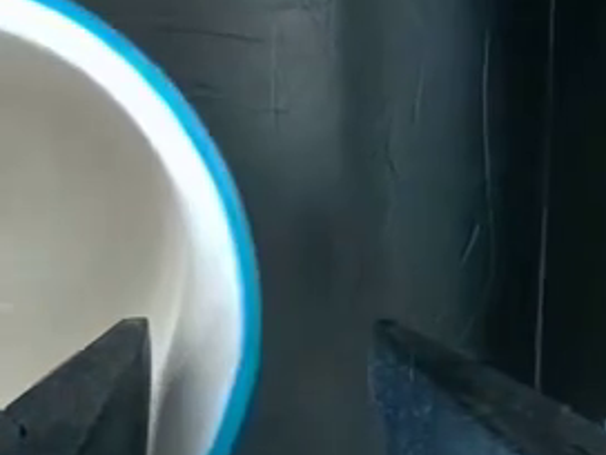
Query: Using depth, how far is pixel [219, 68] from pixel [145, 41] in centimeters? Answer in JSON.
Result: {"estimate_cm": 2.2}
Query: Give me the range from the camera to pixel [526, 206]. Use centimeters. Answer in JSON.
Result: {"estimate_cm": 22.4}
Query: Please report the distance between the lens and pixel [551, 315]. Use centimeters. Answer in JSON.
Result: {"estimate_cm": 22.3}
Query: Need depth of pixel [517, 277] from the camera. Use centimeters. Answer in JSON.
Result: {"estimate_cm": 22.5}
